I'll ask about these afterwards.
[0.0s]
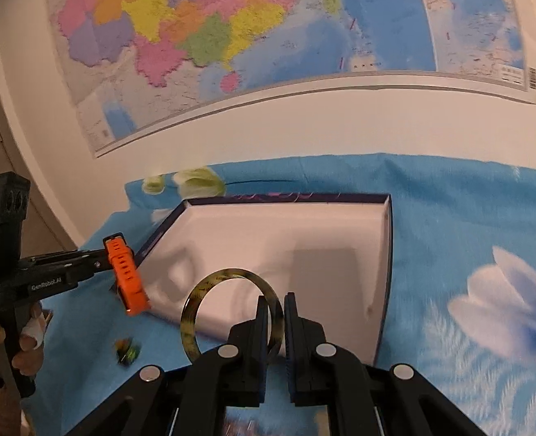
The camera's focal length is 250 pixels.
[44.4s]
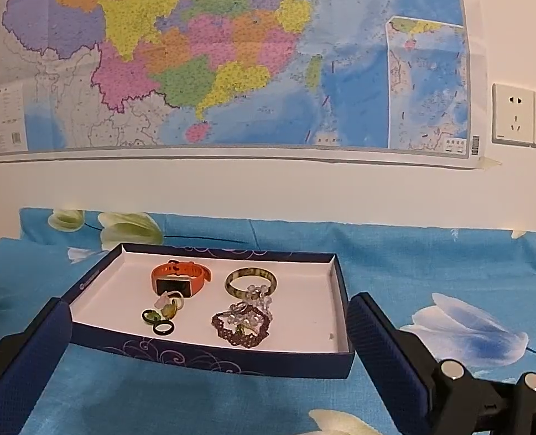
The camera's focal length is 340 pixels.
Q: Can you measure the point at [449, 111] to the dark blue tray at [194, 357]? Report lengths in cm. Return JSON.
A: {"estimate_cm": 45.0}
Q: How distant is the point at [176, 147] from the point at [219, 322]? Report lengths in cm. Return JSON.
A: {"estimate_cm": 27.8}
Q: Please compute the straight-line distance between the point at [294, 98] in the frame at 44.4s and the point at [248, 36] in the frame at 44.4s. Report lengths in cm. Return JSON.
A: {"estimate_cm": 10.8}
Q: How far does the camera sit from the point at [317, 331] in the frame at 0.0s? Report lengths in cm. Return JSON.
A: {"estimate_cm": 8.1}
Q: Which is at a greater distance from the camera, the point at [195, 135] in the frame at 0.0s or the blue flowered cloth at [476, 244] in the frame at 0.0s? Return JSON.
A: {"estimate": "point at [195, 135] in the frame at 0.0s"}
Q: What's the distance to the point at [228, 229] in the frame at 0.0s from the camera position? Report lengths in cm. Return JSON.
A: {"estimate_cm": 32.9}
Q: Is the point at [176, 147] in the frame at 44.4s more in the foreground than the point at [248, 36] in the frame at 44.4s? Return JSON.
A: {"estimate": false}
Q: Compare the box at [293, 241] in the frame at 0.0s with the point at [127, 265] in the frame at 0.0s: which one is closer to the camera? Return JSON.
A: {"estimate": "point at [127, 265] in the frame at 0.0s"}
